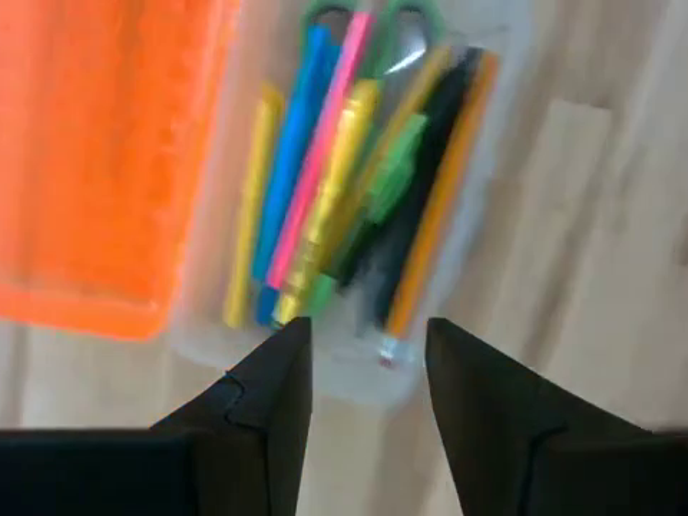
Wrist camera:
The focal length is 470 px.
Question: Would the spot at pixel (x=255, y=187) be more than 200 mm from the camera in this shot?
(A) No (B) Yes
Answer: (B) Yes

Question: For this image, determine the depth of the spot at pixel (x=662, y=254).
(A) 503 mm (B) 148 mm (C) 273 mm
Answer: (C) 273 mm

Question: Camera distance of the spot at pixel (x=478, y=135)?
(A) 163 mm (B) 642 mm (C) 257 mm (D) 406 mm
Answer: (C) 257 mm

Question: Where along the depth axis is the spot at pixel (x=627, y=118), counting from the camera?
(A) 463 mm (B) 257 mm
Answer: (B) 257 mm

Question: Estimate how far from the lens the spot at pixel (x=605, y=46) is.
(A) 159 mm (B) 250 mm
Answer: (B) 250 mm

